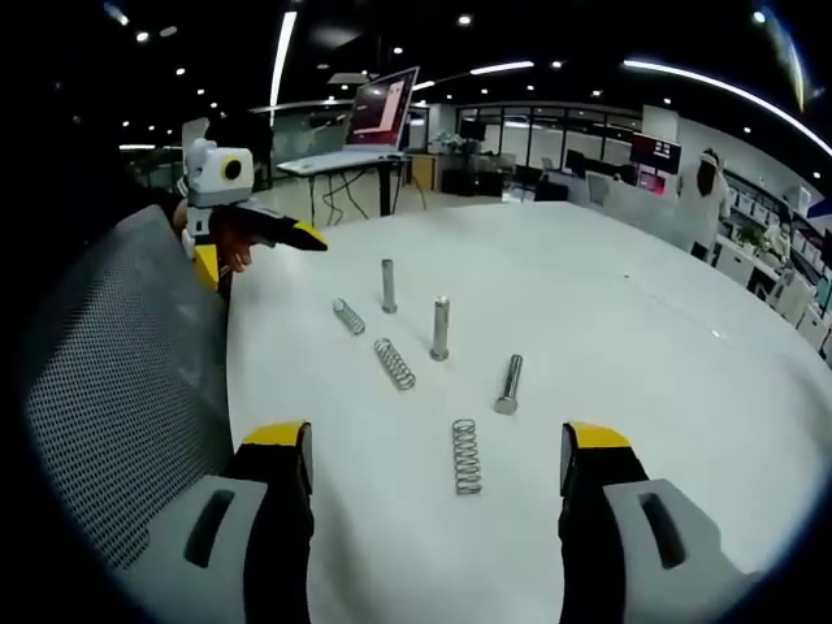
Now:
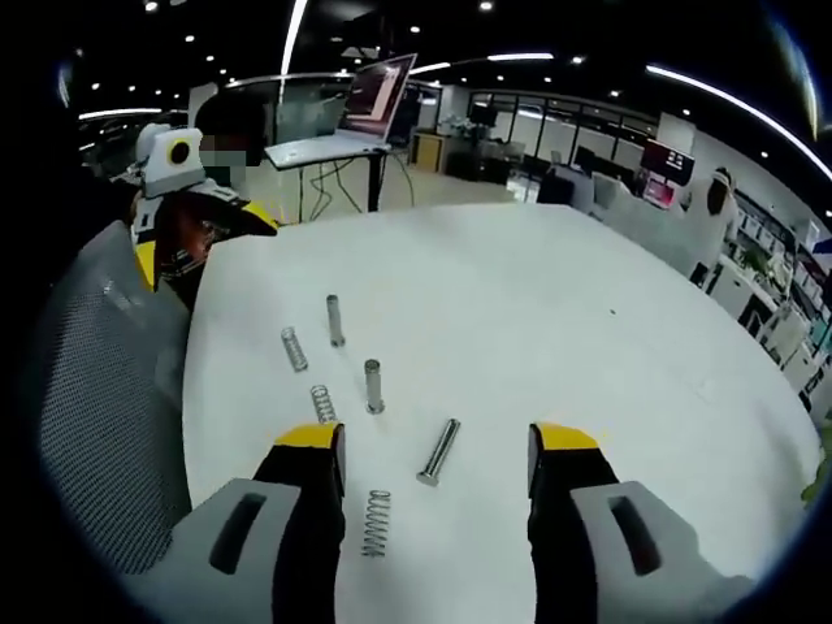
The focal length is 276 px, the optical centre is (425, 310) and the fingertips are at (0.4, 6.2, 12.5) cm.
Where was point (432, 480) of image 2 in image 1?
[511, 404]
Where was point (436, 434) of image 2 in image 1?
[503, 368]
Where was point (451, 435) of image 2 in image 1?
[517, 367]
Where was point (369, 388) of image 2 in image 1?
[437, 331]
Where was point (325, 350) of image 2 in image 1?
[379, 316]
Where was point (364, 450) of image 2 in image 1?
[436, 390]
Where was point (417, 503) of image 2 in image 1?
[500, 429]
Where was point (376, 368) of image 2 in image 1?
[446, 306]
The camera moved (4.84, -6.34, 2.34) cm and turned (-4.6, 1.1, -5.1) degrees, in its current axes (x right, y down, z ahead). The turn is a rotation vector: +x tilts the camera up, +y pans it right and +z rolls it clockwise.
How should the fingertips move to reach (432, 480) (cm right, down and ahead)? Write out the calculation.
In image 1: (511, 404)
Lens distortion: too large to triangulate
Estimated depth ≈ 17.5 cm
Right of the camera ≈ 0.5 cm
Down from the camera ≈ 12.5 cm
Offset = (right, down, depth) - fingertips = (0.5, 12.5, 17.5) - (0.4, 6.2, 12.5) = (0.1, 6.3, 5.0) cm
Between the fingers? no
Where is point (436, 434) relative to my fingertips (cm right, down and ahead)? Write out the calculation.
In image 1: (503, 368)
Lens distortion: too large to triangulate
Estimated depth ≈ 21.1 cm
Right of the camera ≈ 0.8 cm
Down from the camera ≈ 10.3 cm
Offset = (right, down, depth) - fingertips = (0.8, 10.3, 21.1) - (0.4, 6.2, 12.5) = (0.4, 4.1, 8.6) cm
Between the fingers? no
